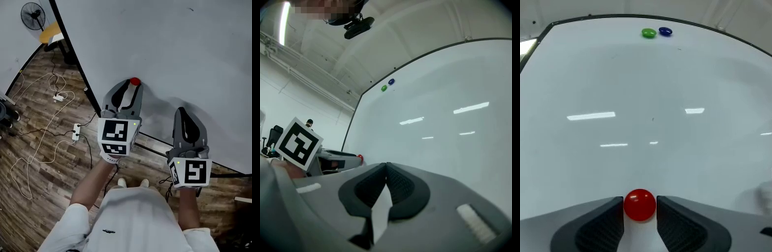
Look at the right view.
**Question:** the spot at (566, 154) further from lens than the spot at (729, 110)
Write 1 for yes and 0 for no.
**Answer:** 0

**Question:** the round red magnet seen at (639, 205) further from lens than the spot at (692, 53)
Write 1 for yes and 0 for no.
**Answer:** 0

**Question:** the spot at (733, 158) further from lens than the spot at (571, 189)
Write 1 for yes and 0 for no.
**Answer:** 1

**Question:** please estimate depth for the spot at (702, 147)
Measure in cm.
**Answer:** 13.5 centimeters

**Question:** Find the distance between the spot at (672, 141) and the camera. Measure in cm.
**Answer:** 13.4 centimeters

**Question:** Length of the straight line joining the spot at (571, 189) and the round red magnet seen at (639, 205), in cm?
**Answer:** 6.9 centimeters

